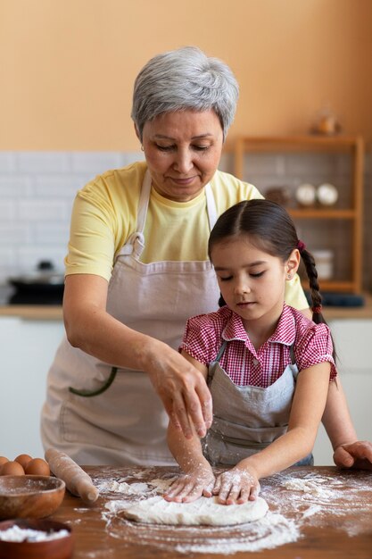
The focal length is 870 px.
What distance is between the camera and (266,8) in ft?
12.3

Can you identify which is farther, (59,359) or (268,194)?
(268,194)

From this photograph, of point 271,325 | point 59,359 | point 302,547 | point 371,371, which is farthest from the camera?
point 371,371

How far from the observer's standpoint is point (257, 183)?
152 inches

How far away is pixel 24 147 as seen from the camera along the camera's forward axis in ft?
12.6

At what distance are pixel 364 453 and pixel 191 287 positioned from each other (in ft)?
1.85

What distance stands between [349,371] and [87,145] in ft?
5.01

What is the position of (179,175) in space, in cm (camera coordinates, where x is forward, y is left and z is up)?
(179, 1, 21)

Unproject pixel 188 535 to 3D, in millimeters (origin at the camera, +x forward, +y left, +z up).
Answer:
(1279, -4, -376)

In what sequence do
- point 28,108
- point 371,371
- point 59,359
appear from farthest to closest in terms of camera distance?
point 28,108 → point 371,371 → point 59,359

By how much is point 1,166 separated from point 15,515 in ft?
9.06

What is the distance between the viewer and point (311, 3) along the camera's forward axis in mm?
3756

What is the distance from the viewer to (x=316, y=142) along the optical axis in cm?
368

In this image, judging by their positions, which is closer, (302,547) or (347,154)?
(302,547)

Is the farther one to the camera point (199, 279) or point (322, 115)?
point (322, 115)

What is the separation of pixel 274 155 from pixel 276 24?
0.56 metres

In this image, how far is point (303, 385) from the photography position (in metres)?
1.69

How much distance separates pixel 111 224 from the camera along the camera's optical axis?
73.8 inches

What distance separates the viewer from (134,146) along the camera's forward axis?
3836 millimetres

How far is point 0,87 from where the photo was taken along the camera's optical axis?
382 centimetres

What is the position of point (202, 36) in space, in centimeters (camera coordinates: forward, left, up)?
(377, -7, 106)

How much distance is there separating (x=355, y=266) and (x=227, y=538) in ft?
8.48

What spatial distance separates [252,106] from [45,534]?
9.48 feet
